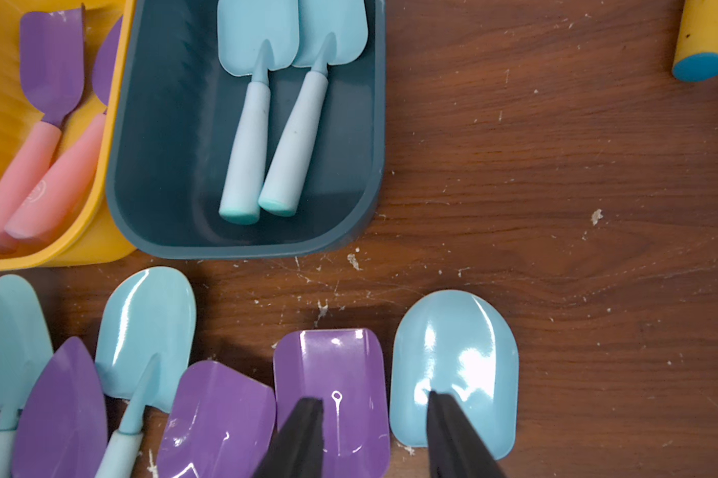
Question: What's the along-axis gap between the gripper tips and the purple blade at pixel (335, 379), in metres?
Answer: Around 0.085 metres to go.

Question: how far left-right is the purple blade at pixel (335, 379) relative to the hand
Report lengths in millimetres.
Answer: Maybe 20 millimetres to the left.

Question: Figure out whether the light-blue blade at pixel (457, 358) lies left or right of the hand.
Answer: That's right.

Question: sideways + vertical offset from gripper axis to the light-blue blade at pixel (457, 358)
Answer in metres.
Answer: It's 0.053 metres to the right and 0.072 metres down in the gripper's frame.

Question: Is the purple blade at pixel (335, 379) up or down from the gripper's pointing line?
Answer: In the tool frame, the vertical direction toward the purple blade at pixel (335, 379) is down.

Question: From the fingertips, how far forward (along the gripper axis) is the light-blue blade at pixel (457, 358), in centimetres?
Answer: Close to 8.8 centimetres.

